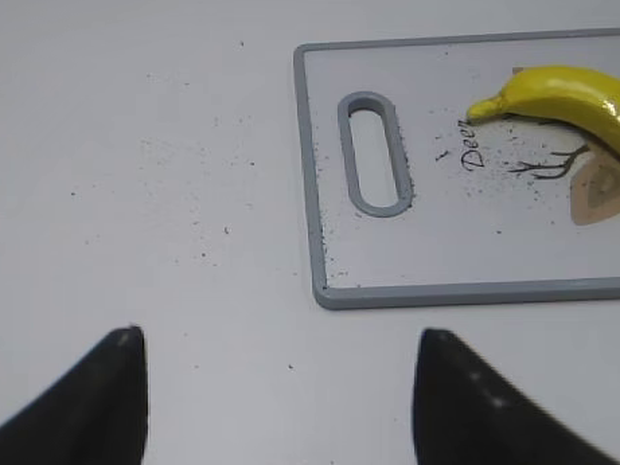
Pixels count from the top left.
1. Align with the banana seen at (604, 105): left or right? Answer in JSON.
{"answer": "right"}
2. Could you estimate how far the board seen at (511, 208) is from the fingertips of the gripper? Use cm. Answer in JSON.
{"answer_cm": 31.9}
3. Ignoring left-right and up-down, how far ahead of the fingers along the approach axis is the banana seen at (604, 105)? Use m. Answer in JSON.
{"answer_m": 0.308}
